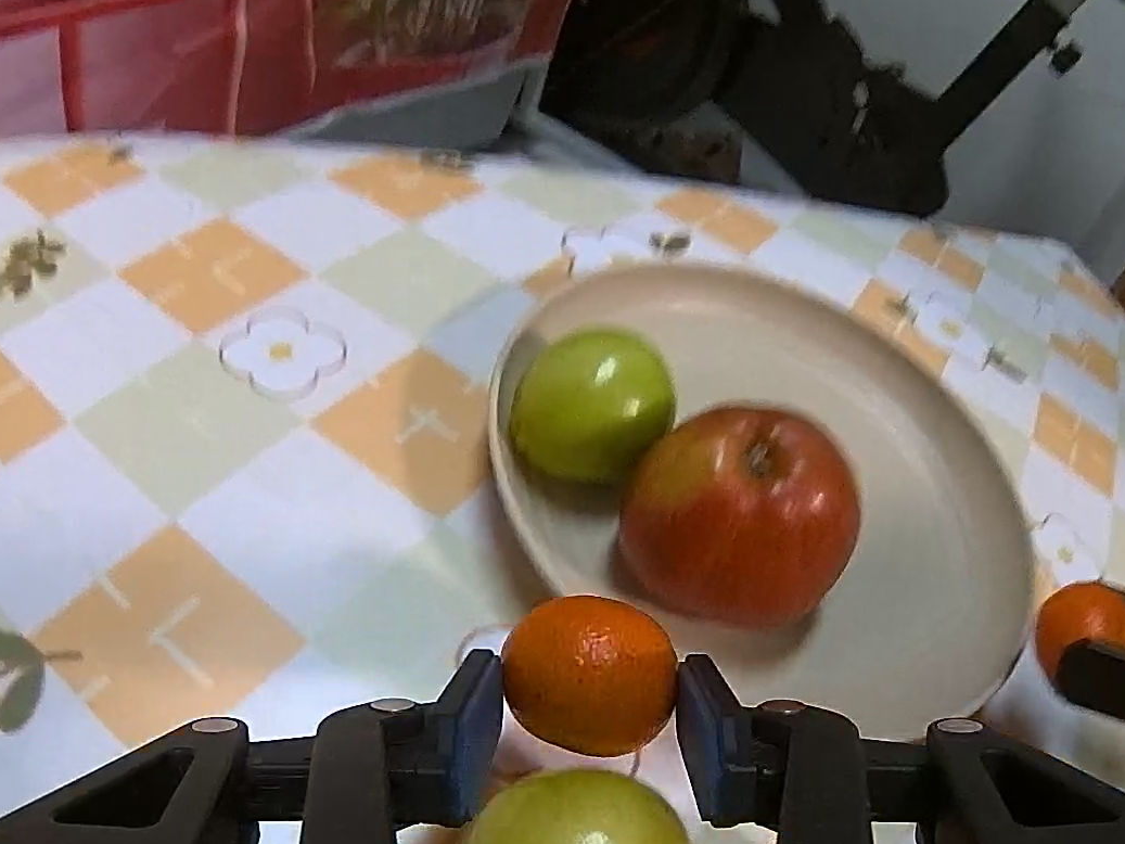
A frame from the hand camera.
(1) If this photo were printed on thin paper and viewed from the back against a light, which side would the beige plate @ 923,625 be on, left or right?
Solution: left
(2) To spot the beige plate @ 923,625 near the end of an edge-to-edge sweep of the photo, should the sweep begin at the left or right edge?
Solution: left
